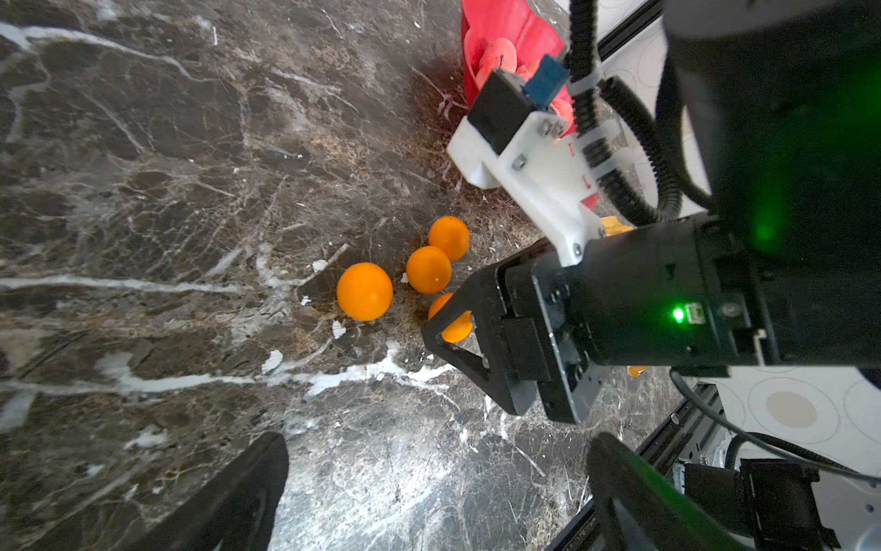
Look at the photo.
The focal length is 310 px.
To slide the marble toward the small orange fruit at (365, 283), which way should I push it, left or right, from the camera's view? Right.
If the marble were shoved straight toward the small orange fruit at (365, 283), which way would it slide in the camera's view, right or left? Right.
A caption banner slides in from one edge of the photo. From which edge, top or bottom, must it come to cover the marble before the small orange fruit at (365, 283)? Top.
